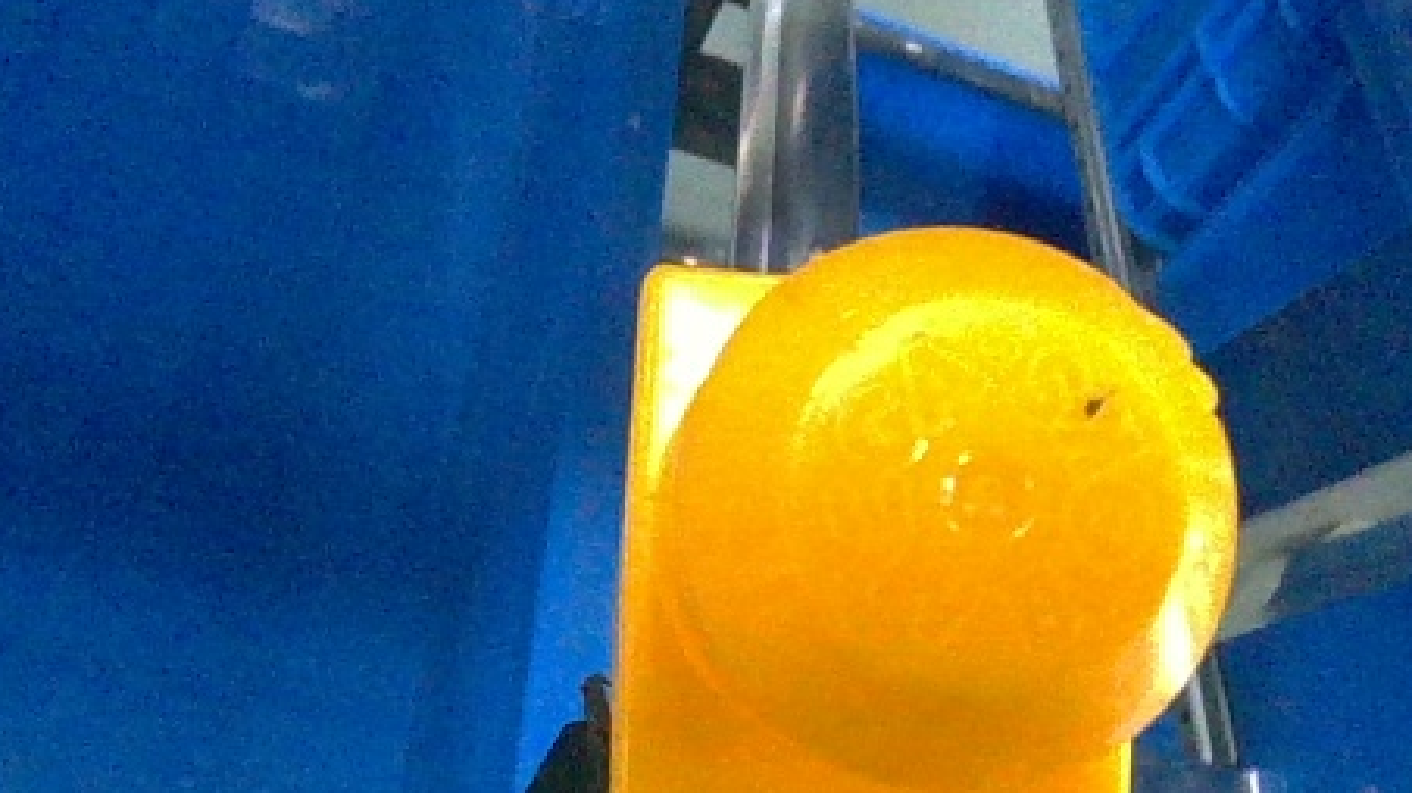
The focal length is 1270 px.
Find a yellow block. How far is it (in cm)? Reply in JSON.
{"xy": [910, 654], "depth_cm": 5.9}
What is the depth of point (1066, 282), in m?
0.063
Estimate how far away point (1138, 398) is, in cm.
6.1
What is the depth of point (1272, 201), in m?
0.570
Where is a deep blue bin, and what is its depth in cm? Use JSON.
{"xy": [132, 404], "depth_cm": 40.3}
